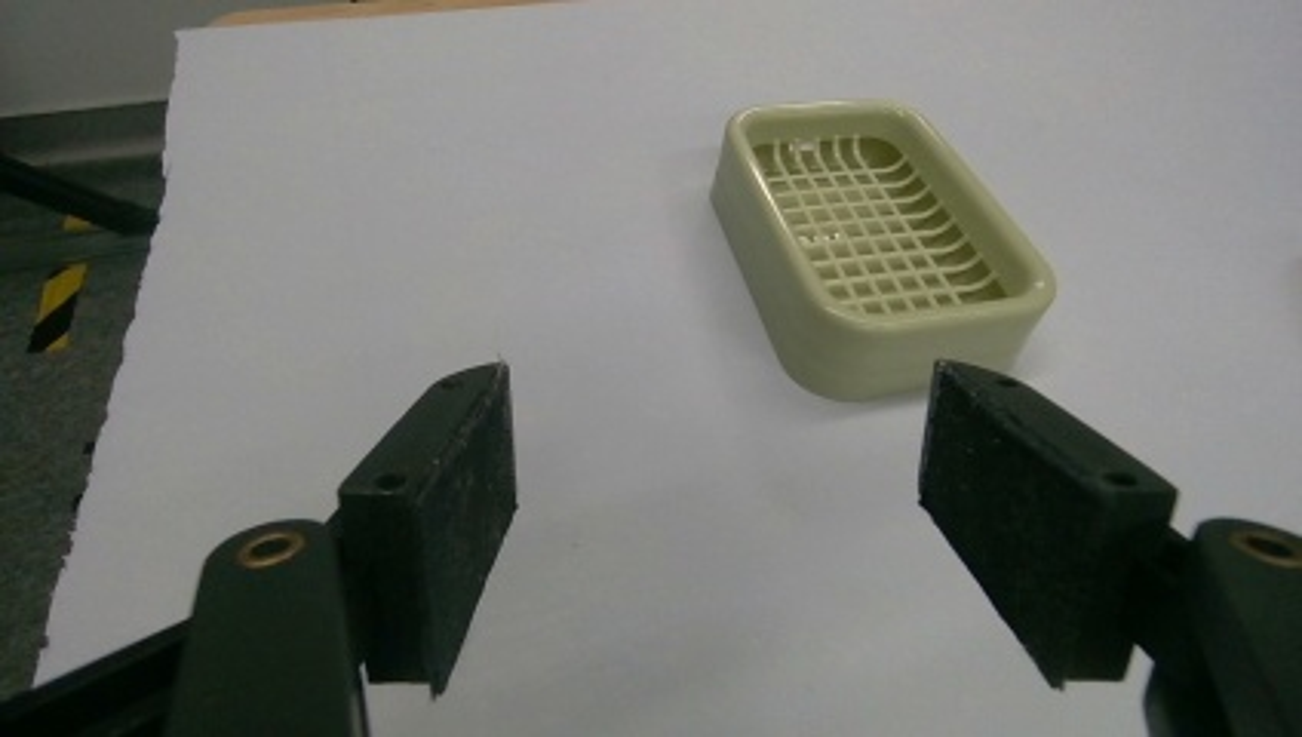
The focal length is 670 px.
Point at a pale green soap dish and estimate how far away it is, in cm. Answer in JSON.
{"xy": [898, 274], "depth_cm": 23.1}
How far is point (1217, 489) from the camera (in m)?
0.200
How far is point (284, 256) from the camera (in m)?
0.246
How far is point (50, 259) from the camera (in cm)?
106.6
